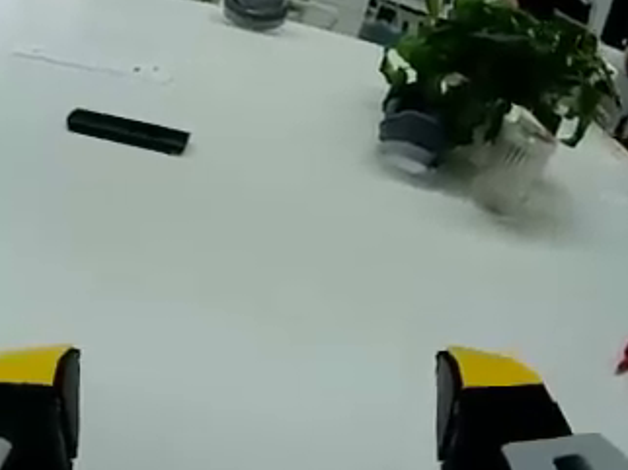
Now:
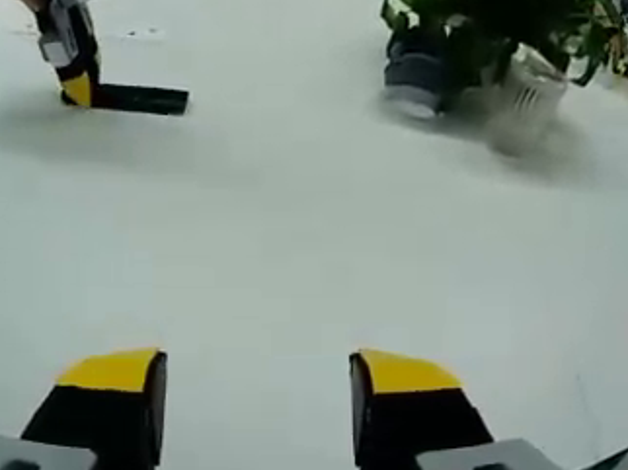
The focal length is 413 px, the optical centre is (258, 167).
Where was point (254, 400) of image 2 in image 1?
[242, 433]
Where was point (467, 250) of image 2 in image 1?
[451, 301]
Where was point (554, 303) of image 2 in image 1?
[534, 353]
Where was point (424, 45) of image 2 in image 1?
[420, 103]
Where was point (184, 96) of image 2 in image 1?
[185, 137]
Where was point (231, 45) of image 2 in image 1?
[232, 89]
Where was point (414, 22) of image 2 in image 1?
[412, 78]
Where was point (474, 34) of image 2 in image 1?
[470, 94]
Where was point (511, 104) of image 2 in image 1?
[501, 162]
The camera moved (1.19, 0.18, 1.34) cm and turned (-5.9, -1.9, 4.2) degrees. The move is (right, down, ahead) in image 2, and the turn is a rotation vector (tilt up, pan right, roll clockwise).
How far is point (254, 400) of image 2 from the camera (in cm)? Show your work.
Same point in image 1: (242, 433)
Lens distortion: too large to triangulate
Depth by eye ≈ 22.6 cm
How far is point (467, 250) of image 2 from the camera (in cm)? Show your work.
Same point in image 1: (451, 301)
Lens distortion: too large to triangulate
Depth by eye ≈ 35.1 cm
